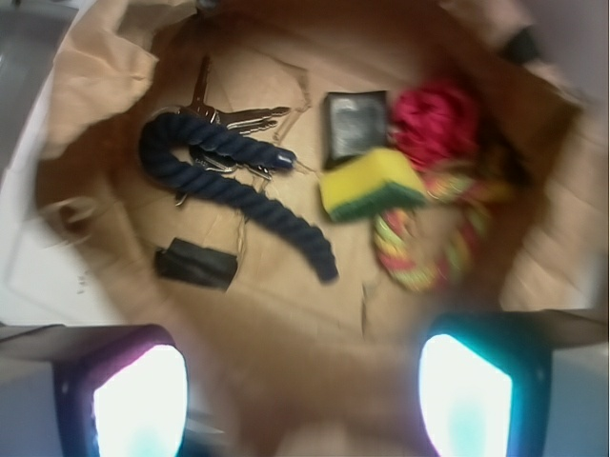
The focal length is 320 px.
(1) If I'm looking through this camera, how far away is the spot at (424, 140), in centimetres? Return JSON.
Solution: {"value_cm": 19.2}
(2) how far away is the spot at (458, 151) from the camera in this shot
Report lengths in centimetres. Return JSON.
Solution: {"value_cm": 19.4}
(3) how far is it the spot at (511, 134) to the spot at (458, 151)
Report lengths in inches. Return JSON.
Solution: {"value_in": 1.2}
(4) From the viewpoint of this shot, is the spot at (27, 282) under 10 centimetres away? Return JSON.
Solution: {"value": false}
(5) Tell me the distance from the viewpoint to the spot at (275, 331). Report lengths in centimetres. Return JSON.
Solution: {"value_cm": 21.3}
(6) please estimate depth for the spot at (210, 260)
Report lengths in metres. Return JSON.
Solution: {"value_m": 0.205}
